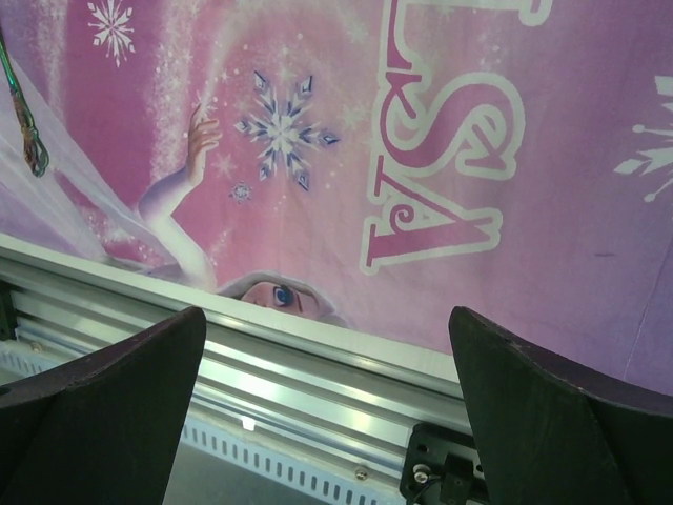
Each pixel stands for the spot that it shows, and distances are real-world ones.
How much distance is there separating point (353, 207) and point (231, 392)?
0.204 metres

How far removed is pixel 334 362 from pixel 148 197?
180 mm

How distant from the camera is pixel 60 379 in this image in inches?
3.19

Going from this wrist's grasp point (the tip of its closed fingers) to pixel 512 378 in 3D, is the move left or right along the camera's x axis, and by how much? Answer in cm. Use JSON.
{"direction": "right", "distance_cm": 4.6}

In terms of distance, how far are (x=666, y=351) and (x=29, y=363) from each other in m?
0.553

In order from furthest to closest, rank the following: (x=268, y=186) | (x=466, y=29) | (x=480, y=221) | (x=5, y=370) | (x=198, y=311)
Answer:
1. (x=5, y=370)
2. (x=268, y=186)
3. (x=480, y=221)
4. (x=466, y=29)
5. (x=198, y=311)

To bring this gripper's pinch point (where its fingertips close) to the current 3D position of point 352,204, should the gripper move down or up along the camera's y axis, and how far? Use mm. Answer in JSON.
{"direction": "up", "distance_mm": 51}

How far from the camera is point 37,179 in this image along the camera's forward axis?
33.1cm

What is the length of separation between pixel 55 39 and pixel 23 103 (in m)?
0.064

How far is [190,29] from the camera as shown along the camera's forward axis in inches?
9.32

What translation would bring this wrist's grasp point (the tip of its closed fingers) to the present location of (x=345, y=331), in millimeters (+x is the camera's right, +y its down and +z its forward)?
(10, 31, 132)

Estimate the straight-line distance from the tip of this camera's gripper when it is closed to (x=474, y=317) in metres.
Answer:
0.051

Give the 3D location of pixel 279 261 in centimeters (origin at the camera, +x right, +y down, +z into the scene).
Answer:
(-3.8, 0.4, 27.6)

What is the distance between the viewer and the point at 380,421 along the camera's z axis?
0.301 meters

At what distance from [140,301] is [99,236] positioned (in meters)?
0.064

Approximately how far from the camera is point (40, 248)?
364 mm

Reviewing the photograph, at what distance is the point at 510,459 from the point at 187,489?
42.3 centimetres

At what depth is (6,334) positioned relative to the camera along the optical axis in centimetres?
42.7

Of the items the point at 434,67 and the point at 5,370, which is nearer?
the point at 434,67

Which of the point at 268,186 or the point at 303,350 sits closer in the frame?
the point at 268,186

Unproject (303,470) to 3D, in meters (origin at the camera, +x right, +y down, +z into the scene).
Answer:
(-0.028, 0.181, 0.345)

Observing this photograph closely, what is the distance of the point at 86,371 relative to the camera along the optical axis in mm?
85

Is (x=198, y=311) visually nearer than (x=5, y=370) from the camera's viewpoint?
Yes

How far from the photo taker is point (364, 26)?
0.674ft

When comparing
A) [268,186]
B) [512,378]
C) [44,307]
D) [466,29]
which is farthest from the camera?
[44,307]

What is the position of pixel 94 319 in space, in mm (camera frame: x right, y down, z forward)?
(-224, 59, 378)

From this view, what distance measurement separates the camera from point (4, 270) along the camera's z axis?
404 millimetres
